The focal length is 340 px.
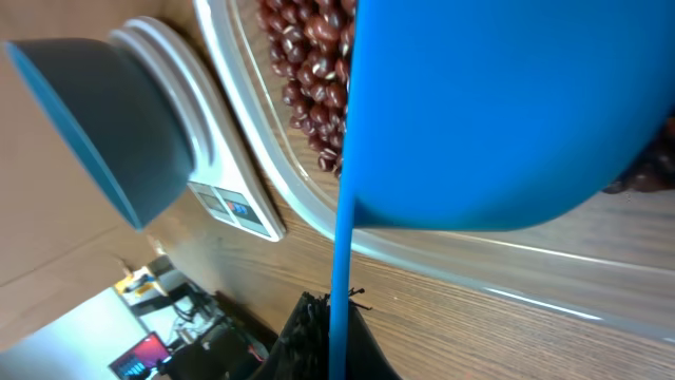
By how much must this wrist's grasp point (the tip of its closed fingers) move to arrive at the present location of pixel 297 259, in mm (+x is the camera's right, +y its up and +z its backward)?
(-37, -38, -259)

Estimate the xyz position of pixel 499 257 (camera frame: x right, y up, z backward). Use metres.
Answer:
(0.084, -0.035, -0.174)

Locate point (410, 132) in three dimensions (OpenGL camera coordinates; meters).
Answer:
(0.017, 0.013, -0.078)

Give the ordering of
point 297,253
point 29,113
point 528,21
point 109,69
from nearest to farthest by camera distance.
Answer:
point 528,21 < point 109,69 < point 297,253 < point 29,113

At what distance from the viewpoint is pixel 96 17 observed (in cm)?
40.4

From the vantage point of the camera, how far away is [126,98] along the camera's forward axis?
0.770ft

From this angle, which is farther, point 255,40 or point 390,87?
point 255,40

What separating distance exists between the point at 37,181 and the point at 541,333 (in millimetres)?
1112

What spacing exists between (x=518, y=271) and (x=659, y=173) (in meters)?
0.108

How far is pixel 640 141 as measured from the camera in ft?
0.253

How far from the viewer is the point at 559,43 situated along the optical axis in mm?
70

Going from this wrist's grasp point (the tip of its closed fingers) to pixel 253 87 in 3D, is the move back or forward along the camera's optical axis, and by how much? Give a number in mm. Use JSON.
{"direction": "forward", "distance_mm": 28}

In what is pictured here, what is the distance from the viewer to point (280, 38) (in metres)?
0.103

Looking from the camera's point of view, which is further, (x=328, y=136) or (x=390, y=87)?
(x=328, y=136)

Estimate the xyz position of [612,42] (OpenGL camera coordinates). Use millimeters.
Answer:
(57, 30, -69)

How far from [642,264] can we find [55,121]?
438 millimetres

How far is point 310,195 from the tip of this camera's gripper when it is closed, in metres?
0.049

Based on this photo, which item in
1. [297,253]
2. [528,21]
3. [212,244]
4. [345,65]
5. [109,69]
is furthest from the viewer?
[212,244]

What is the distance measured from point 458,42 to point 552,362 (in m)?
0.194

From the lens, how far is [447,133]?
0.256ft

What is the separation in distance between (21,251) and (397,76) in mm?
1136

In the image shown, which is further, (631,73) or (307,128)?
(307,128)

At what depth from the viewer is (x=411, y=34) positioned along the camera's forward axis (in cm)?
7.2

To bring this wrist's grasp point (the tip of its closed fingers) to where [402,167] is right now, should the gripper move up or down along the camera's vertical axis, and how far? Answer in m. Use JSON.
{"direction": "up", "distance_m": 0.040}

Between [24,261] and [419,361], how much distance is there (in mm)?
1032

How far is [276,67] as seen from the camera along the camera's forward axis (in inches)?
4.35

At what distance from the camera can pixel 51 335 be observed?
316.3 cm
